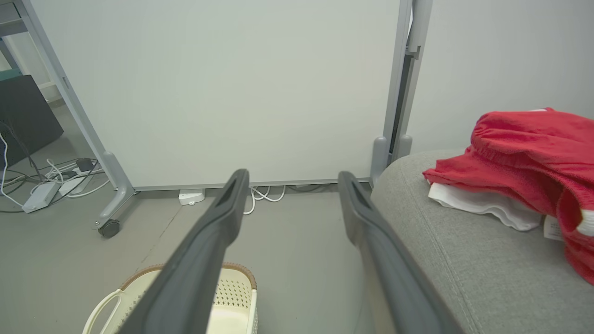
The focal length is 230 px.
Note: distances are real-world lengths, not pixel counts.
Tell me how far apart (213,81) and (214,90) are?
0.026 metres

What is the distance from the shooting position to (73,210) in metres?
0.909

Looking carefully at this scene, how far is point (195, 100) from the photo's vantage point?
0.684 m

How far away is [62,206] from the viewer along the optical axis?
0.936m

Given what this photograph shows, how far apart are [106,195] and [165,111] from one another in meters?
0.592

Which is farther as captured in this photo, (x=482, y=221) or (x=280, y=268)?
(x=280, y=268)

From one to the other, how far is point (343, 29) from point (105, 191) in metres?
1.174

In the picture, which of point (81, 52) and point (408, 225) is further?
point (81, 52)

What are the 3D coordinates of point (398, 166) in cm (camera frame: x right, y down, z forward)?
(20.5, 0.1, 44.5)

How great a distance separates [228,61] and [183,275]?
0.661 meters

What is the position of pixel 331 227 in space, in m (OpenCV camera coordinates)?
(0.119, 0.203, 0.750)

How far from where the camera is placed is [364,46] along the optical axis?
0.588 meters

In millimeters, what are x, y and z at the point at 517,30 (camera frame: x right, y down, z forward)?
(566, -346, 536)

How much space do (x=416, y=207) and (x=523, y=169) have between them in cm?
13.9

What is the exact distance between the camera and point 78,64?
631 millimetres

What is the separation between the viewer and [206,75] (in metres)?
0.642

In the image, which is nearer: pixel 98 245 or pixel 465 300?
pixel 465 300

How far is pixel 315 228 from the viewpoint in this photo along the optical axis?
75.2 centimetres

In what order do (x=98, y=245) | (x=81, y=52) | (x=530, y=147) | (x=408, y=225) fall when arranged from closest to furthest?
(x=530, y=147) < (x=408, y=225) < (x=81, y=52) < (x=98, y=245)

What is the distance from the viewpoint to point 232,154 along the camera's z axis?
2.579ft

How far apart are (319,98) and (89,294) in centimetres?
86.0

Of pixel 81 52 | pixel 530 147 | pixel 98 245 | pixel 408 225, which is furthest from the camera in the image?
pixel 98 245

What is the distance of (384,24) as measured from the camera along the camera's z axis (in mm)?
559
